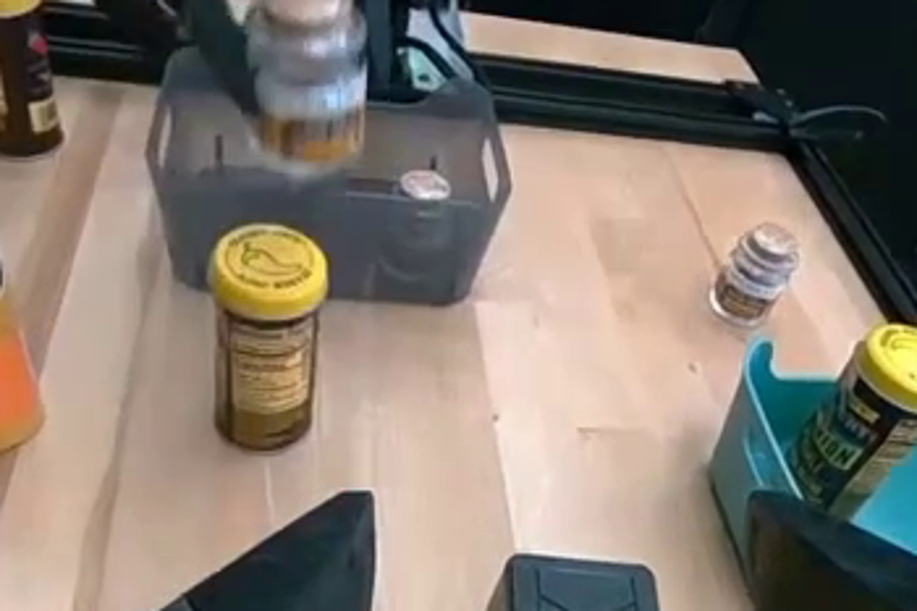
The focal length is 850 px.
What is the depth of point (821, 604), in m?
0.08
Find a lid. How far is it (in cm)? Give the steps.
Pixel: (271, 271)
Edge pixels: (210, 271), (328, 271)
Apparent size = 328 − 210 = 118 px
Actual size ≈ 4.8 cm
Distance from the camera = focal length × actual size / apparent size = 850 × 4.8 / 118 = 34.6 cm
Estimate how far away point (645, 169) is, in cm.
67.2
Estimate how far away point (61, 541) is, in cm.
36.8
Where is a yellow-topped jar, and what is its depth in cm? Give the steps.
Pixel: (899, 389)
Edge pixels: (839, 388), (909, 452)
Apparent size = √((909 − 839)² + (452 − 388)²) = 95 px
Actual size ≈ 4.4 cm
Distance from the camera = focal length × actual size / apparent size = 850 × 4.4 / 95 = 39.4 cm
